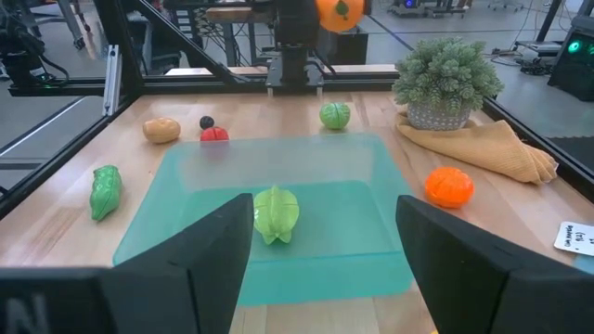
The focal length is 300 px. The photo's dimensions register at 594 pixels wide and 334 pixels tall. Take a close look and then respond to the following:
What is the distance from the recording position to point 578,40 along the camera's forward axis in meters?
2.527

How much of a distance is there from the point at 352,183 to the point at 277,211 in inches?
5.27

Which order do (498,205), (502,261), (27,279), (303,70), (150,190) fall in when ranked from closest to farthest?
1. (27,279)
2. (502,261)
3. (150,190)
4. (498,205)
5. (303,70)

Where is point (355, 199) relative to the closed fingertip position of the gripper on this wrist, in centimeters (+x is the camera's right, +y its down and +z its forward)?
(6.3, 2.5, 26.7)

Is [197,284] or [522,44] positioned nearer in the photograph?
[197,284]

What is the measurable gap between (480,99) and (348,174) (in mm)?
209

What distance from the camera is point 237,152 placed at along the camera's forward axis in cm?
37.0

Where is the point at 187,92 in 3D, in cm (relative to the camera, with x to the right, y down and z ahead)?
(-23.9, -16.1, 66.6)

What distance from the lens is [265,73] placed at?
27.61 inches

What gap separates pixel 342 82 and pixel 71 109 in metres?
2.931

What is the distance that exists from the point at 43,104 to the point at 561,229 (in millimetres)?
3664

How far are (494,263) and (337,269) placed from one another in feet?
0.590

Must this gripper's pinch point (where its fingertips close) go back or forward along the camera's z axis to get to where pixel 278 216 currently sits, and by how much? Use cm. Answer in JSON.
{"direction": "forward", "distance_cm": 19.4}

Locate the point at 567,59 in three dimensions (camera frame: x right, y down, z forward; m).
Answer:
(2.373, -0.919, 2.613)

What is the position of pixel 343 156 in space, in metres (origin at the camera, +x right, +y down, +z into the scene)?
(0.061, -0.011, 0.386)

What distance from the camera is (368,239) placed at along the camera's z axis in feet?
1.063

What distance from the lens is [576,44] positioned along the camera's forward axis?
8.347 ft

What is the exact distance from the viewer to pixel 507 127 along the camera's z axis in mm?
434

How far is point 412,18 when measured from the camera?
4483mm

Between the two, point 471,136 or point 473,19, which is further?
point 473,19

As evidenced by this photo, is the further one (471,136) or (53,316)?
(471,136)

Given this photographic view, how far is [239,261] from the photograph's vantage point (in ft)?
0.294

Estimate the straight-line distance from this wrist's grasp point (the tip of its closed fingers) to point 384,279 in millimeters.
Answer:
170

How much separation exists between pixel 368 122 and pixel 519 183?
24.5 centimetres

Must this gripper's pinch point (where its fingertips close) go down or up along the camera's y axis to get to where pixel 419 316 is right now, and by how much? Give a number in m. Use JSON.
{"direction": "down", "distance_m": 0.108}

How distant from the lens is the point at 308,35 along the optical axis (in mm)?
587

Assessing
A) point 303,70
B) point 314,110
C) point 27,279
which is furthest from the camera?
point 303,70
